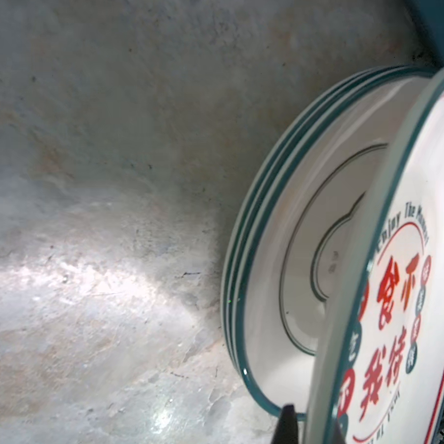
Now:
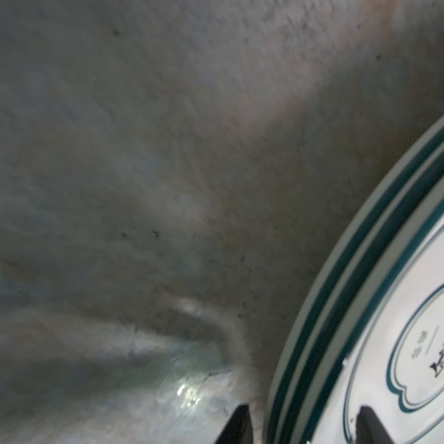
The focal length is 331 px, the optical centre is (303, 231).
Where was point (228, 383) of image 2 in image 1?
[198, 283]
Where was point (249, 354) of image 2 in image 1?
[212, 262]
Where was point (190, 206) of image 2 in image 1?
[170, 150]
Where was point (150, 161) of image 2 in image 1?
[147, 121]
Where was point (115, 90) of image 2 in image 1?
[129, 80]
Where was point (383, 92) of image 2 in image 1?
[290, 86]
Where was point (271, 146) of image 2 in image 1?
[218, 117]
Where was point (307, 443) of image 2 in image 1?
[245, 285]
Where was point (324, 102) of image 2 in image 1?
[251, 91]
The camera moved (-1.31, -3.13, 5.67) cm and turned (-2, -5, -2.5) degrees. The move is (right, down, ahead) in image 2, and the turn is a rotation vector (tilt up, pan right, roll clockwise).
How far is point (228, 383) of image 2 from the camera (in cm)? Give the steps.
Match in image 1: (198, 283)
Lens distortion: small, but non-square pixels can throw off triangulation
Depth ≈ 11.0 cm
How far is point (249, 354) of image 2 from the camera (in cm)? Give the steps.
Match in image 1: (212, 262)
Lens distortion: small, but non-square pixels can throw off triangulation
Depth ≈ 11.0 cm
